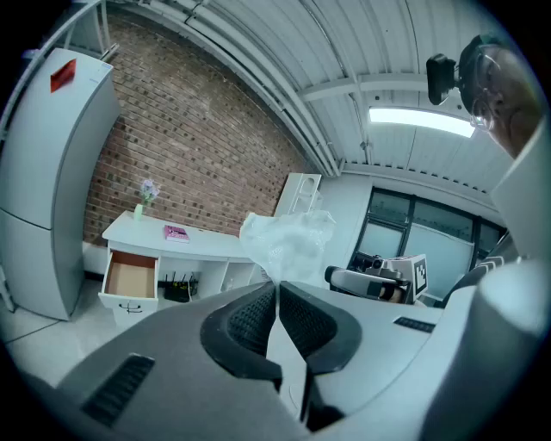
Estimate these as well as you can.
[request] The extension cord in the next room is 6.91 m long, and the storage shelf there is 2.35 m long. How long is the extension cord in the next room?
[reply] The extension cord is 6.91 m long.
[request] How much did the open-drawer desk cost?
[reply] I can't tell the desk's price from a photo.
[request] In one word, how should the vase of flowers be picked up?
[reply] Gently
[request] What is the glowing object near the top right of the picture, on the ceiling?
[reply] It is a long, bright ceiling light.
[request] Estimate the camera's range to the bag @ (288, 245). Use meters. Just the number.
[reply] 0.11
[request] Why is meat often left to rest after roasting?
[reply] Resting helps the meat keep its juices when it is cut.
